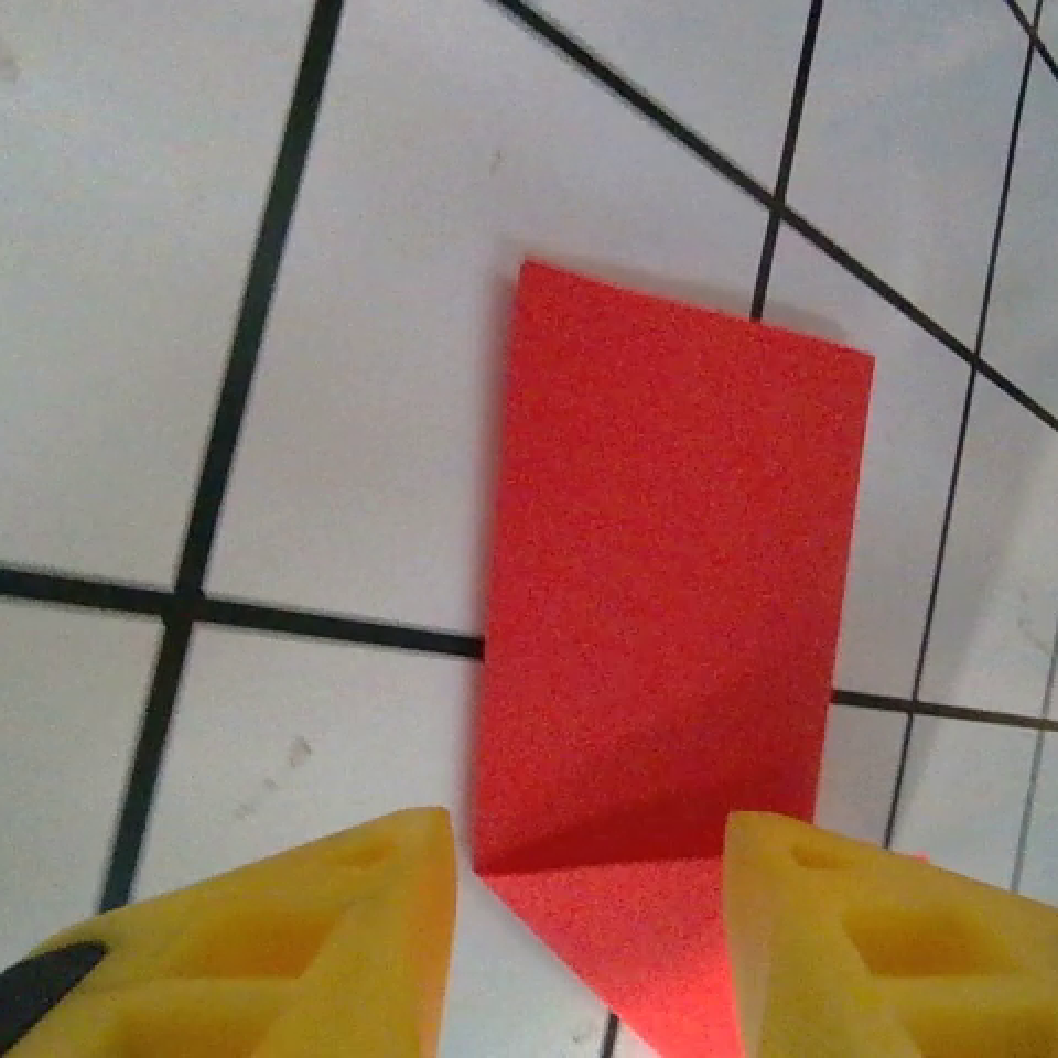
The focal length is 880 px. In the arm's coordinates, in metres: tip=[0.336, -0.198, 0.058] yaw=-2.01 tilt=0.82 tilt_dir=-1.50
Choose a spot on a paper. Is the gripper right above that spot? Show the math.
Paper: at (677, 574)
Going straight down, the gripper lands at: (359, 741)
Offset right in the image ≈ 0.061 m
Offset up in the image ≈ 0.020 m
Image right, in the arm's axes = (cos(yaw), sin(yaw)) = (cos(-2.01), sin(-2.01)) = (-0.425, -0.905)
Image up, in the arm's axes = (-sin(yaw), cos(yaw)) = (0.905, -0.425)
Move = offset right × image right + offset up × image up = 0.061 × (-0.425, -0.905) + 0.020 × (0.905, -0.425) = (-0.008, -0.064) m
Goal = tip + move = (0.336, -0.198) + (-0.008, -0.064) = (0.328, -0.262) m
Length of the move = √((-0.008)² + (-0.064)²) = 0.064 m
Lined up (within 0.02 m)? 0.064 ≥ 0.02, so no
